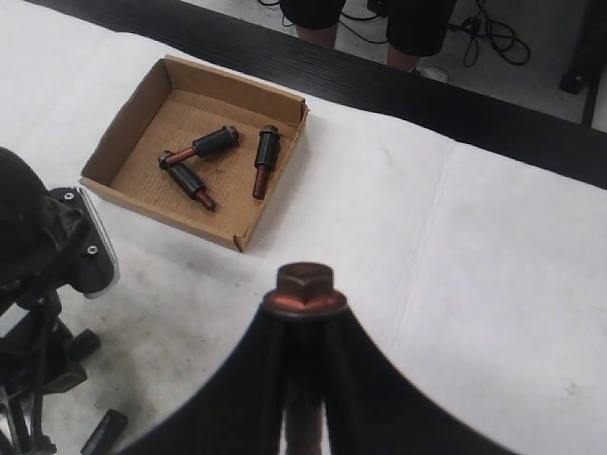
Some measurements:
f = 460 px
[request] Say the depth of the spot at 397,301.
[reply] Approximately 39.9 centimeters.
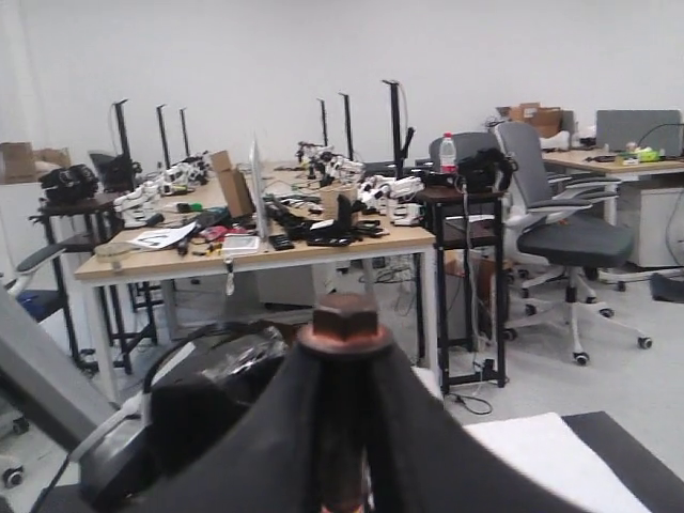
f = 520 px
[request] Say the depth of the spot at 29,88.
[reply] Approximately 468.1 centimeters.
